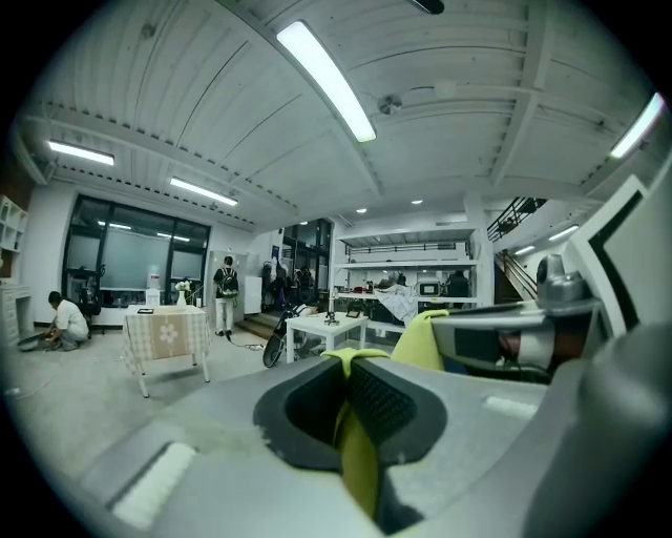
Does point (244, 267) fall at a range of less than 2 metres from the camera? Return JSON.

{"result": false}

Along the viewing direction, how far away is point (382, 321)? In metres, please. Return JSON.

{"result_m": 2.07}

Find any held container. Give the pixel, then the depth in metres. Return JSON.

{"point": null, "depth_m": null}

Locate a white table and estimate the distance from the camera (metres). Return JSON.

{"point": [326, 328], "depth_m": 1.30}

